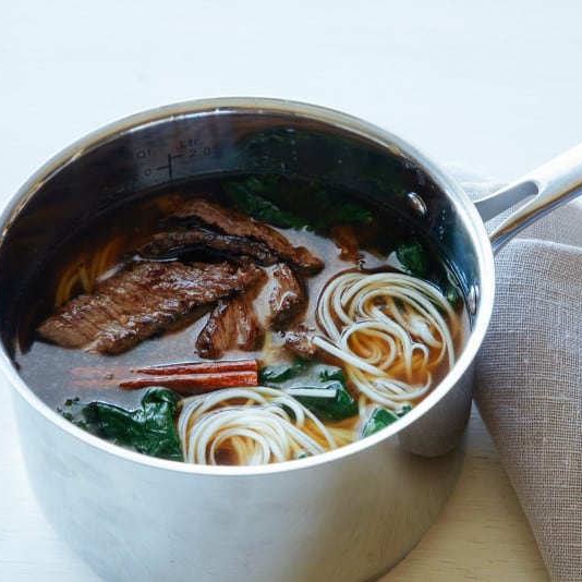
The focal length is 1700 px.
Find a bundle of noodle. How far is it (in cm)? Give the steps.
Location: (252, 427)
Opposite edges: (178, 425), (346, 434)
Size in pixels = √((346 - 178)² + (434 - 425)²) = 168 px
Actual size ≈ 6.1 cm
Depth = focal length · actual size / size in pixels = 1700 · 6.1 / 168 = 61.7 cm
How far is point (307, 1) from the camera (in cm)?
86.4
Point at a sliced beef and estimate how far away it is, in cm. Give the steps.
Location: (143, 303)
Opposite edges: (43, 336), (258, 268)
Size in pixels = √((258 - 43)² + (336 - 268)²) = 225 px
Actual size ≈ 8.7 cm
Depth = focal length · actual size / size in pixels = 1700 · 8.7 / 225 = 65.7 cm
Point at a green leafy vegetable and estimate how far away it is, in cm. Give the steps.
Location: (298, 210)
Opposite edges: (223, 191), (371, 220)
Size in pixels = √((371 - 223)² + (220 - 191)²) = 151 px
Actual size ≈ 6.2 cm
Depth = focal length · actual size / size in pixels = 1700 · 6.2 / 151 = 69.8 cm
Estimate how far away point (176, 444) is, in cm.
60.8
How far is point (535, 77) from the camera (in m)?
0.85
